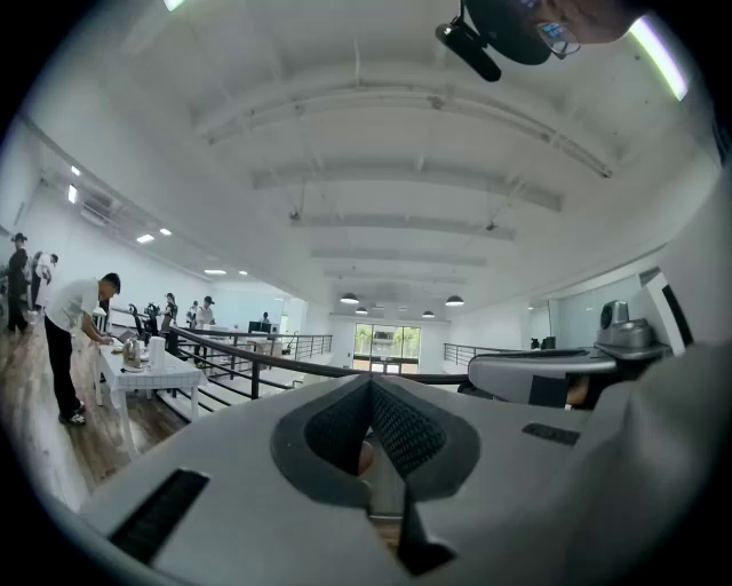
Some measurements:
How far apart are pixel (463, 248) and pixel (424, 207) in real space, point to point? approx 184 cm
What is the Euclidean distance between pixel (223, 251) and the railing at (228, 348)? About 177 cm, straight-line.
I'd like the distance from the camera to the railing at (228, 348). The depth is 136 cm.
ok so pixel (212, 243) and pixel (424, 207), which one is further away from the camera in this shot Looks like pixel (424, 207).
Estimate the distance between the camera and pixel (510, 238). It's roughly 340 cm from the lens.
